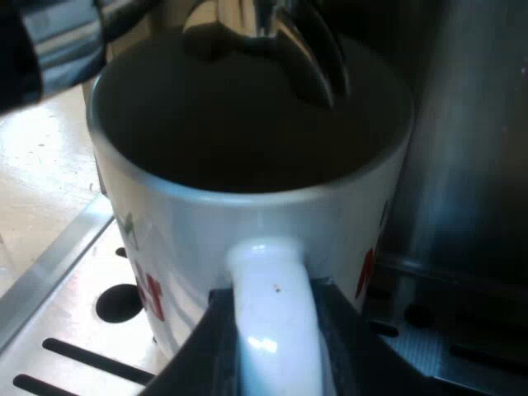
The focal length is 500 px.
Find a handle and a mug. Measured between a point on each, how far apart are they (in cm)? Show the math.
Handle: pixel (275, 313), depth ≈ 9.5 cm
Mug: pixel (292, 197), depth ≈ 10.5 cm
Gap in the image plane ≈ 2.2 cm
Depth gap = 10.5 − 9.5 = 1.0 cm
Straight-line distance = √(gap in the image plane² + depth gap²) = √(2.2² + 1.0²) = 2.4 cm
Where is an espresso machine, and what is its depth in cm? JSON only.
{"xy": [446, 304], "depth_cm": 20.1}
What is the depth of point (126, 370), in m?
0.180
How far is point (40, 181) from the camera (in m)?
0.351
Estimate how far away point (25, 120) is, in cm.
40.8
